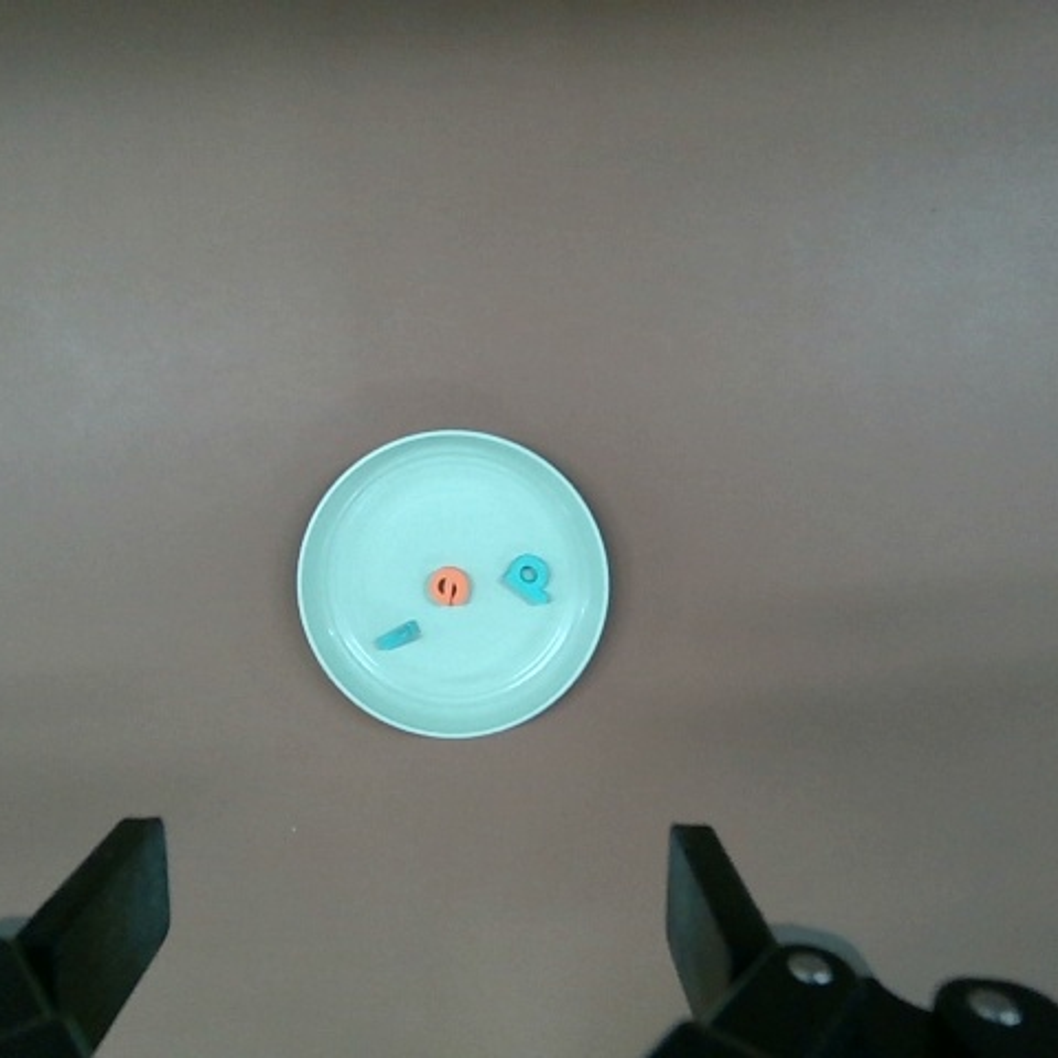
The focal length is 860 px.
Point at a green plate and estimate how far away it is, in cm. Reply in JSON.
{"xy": [448, 497], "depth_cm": 55.7}
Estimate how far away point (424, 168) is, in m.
0.542
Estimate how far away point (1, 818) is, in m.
0.594
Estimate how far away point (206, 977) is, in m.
0.604
